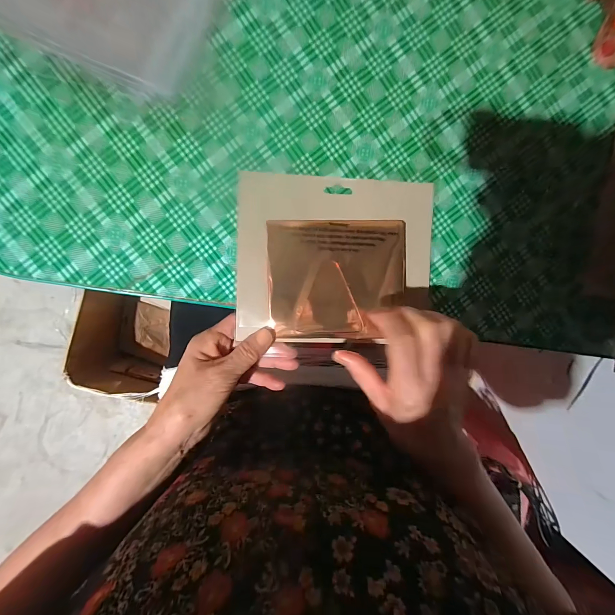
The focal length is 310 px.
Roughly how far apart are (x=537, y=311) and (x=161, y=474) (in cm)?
41.2

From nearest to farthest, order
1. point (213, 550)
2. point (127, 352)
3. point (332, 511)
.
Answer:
point (213, 550) < point (332, 511) < point (127, 352)

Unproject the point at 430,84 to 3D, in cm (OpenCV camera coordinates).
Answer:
(12.2, -22.0, 30.1)

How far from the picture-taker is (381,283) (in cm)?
30.0

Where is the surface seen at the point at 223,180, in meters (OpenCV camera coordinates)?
(-0.082, -0.123, 0.296)

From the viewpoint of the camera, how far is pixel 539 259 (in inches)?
12.73

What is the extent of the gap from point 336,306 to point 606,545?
2.128ft

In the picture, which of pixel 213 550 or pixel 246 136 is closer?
pixel 213 550

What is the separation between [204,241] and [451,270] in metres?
0.25

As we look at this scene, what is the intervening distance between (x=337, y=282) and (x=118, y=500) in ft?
0.90

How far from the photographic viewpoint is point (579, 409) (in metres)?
0.57

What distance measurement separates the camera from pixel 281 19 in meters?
0.28

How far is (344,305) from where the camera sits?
0.30m

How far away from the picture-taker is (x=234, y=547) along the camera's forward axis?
0.571 feet

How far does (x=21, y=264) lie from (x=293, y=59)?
1.051ft

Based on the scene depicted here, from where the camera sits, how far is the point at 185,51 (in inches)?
11.07

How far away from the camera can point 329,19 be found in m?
0.29

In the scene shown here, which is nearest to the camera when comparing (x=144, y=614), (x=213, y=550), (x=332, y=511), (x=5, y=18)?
(x=144, y=614)

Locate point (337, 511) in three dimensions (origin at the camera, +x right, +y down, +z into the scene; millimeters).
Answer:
(20, 133, 198)

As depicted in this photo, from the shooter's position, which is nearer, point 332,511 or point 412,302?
point 332,511

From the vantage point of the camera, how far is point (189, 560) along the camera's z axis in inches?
6.57

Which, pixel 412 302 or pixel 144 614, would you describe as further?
pixel 412 302

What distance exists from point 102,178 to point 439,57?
34.5cm
